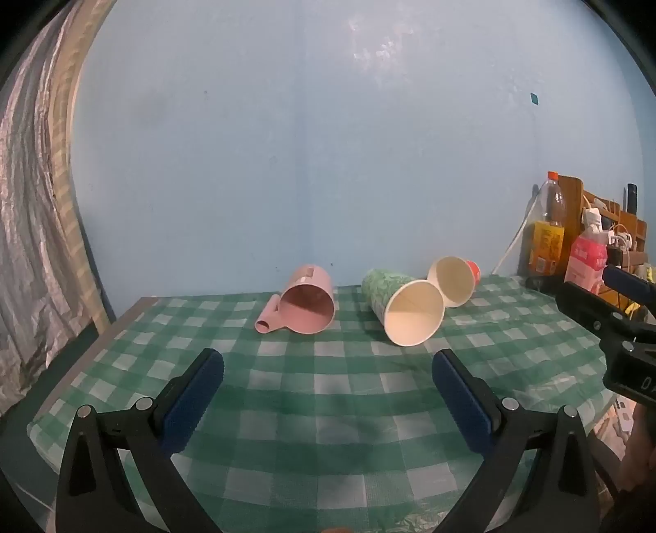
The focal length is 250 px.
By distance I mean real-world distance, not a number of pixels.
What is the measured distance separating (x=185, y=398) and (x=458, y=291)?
418 mm

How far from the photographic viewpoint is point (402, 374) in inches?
9.81

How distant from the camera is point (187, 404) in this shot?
0.065m

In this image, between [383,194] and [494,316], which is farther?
[383,194]

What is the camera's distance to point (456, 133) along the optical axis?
0.380 m

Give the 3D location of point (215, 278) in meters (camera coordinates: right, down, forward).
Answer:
(-0.209, 0.005, 0.443)

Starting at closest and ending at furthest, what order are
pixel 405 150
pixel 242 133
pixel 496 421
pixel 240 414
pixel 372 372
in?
pixel 496 421 → pixel 240 414 → pixel 372 372 → pixel 242 133 → pixel 405 150

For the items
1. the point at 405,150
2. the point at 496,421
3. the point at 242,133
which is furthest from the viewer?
the point at 405,150

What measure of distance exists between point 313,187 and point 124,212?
15.31 inches

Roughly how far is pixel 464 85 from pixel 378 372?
1.779 feet

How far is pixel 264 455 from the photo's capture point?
0.158m

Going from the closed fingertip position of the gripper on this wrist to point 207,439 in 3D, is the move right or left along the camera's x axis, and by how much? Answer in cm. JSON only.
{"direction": "left", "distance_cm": 10.2}

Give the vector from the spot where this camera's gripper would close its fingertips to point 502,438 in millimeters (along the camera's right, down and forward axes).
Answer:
(48, 9, -86)

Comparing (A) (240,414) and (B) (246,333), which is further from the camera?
(B) (246,333)

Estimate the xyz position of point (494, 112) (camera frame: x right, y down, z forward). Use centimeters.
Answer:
(35.9, -34.8, 36.2)

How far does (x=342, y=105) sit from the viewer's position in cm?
35.5

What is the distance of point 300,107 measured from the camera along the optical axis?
0.351 metres

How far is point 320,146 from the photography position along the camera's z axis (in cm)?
38.0

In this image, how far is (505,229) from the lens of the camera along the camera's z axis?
1.506 ft

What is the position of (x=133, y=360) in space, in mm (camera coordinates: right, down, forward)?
(-258, 113, 250)

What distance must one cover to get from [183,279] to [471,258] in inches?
23.34

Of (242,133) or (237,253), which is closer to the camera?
(242,133)

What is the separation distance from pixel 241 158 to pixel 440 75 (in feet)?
1.358

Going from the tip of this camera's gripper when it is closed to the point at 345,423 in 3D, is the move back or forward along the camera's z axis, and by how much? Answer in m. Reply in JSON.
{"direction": "forward", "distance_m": 0.062}

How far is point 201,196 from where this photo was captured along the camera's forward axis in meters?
0.389

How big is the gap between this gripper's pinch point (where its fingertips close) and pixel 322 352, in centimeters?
17.0

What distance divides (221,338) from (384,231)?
1.059 feet
